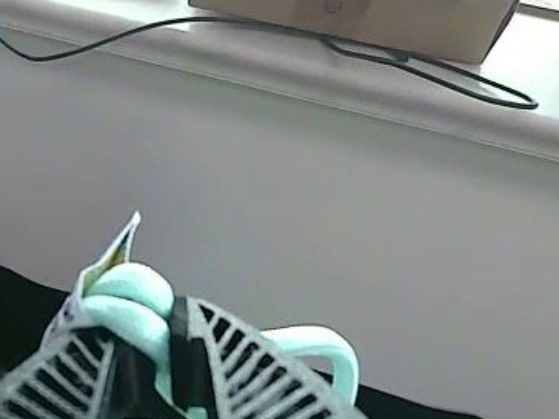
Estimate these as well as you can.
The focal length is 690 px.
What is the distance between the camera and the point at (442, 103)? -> 41.3 centimeters.
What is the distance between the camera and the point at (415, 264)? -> 51.3 centimeters.
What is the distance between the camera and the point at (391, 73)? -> 41.8 centimeters.
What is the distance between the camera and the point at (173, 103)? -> 47.3 centimeters.
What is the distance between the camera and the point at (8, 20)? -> 44.9 centimeters.
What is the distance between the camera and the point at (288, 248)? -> 52.3 centimeters.
